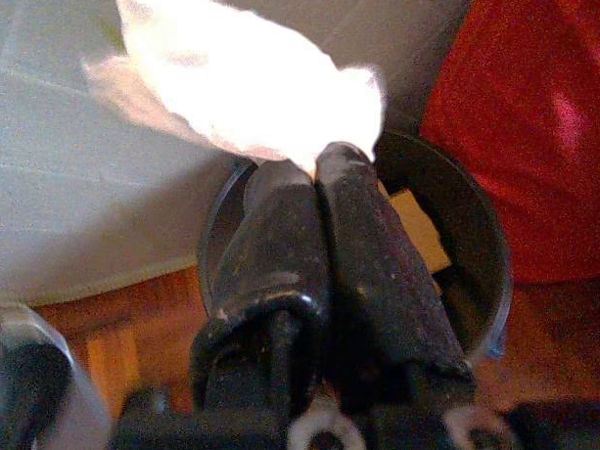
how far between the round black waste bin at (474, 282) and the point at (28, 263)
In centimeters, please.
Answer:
48.7
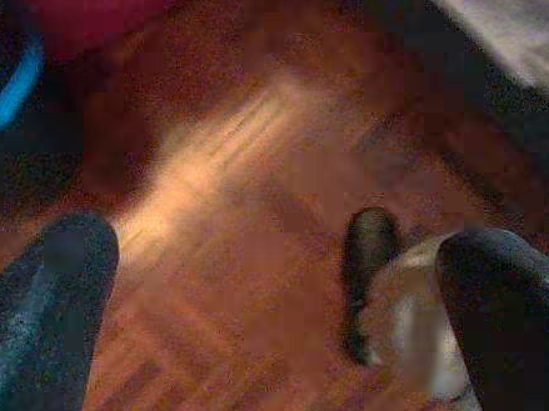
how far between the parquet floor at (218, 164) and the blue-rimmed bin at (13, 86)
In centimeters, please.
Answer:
28.4
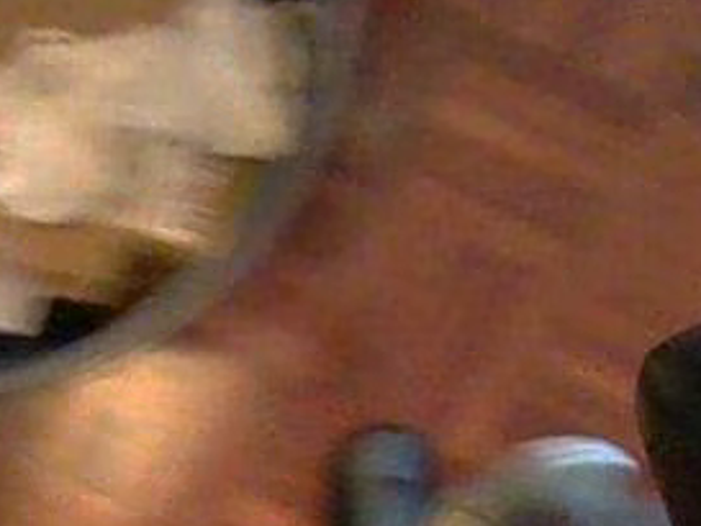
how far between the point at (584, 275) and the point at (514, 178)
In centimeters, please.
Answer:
7.2
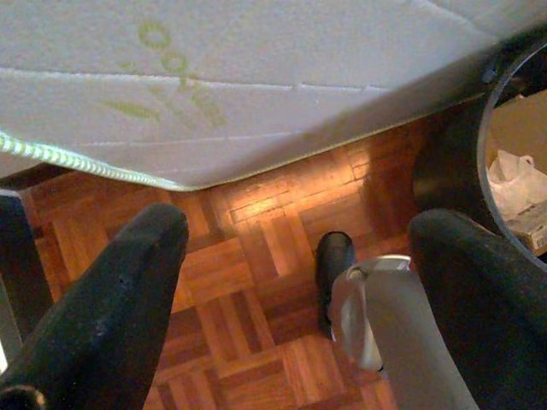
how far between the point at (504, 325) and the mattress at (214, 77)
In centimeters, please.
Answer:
19.9
